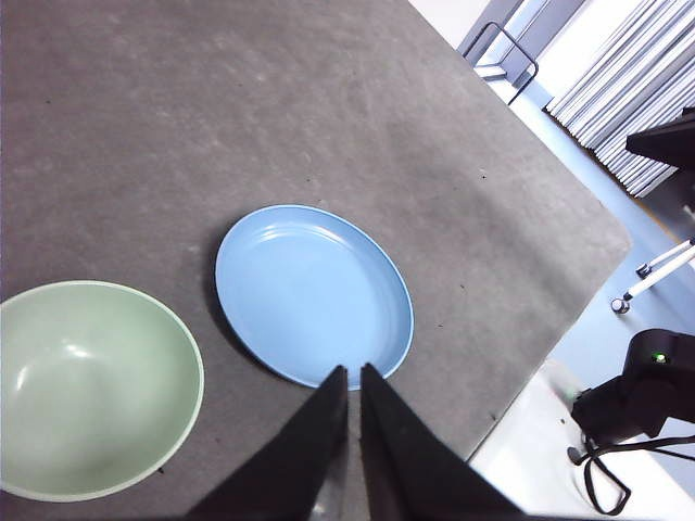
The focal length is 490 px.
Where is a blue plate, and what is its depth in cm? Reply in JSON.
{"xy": [315, 297], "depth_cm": 48.0}
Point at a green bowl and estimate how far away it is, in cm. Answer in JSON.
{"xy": [102, 364], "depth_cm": 35.7}
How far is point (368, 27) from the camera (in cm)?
91.6
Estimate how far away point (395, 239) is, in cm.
60.0
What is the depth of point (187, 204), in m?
0.477
